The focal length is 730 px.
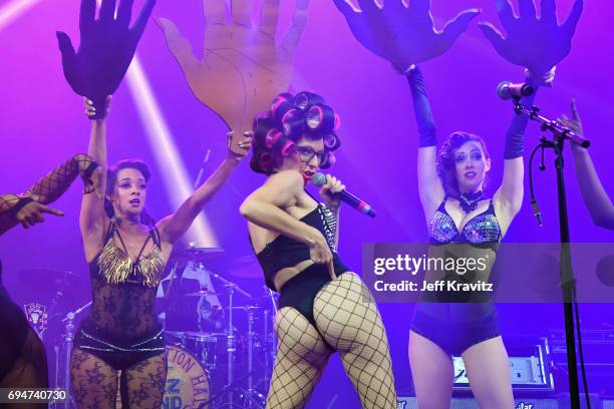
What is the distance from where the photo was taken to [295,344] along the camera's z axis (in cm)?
309

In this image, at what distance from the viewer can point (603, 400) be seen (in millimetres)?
4129

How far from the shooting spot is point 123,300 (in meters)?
4.05

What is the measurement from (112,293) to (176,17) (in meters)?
1.73

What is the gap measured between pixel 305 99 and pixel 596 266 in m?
1.97

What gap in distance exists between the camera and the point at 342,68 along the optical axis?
445 centimetres

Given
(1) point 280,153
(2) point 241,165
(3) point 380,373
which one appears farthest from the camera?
(2) point 241,165

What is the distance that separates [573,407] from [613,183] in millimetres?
1687

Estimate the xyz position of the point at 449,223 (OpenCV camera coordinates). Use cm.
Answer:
(81, 11, 414)

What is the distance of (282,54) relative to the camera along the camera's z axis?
4.43m

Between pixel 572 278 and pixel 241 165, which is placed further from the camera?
pixel 241 165

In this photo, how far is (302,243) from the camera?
3266 mm

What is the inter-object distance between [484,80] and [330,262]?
1.84 meters

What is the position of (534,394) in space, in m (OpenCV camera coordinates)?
(1.28, 1.07, 4.09)

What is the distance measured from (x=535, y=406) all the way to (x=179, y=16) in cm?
312

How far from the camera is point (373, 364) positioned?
305 centimetres

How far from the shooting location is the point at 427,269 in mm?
4164

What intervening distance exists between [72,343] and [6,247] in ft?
2.45

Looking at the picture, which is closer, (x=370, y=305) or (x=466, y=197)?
(x=370, y=305)

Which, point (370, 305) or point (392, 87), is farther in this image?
point (392, 87)

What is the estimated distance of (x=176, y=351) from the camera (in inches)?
163

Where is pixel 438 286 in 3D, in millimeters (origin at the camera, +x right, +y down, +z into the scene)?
(745, 462, 4109)

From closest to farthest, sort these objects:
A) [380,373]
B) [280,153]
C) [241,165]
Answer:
[380,373] → [280,153] → [241,165]
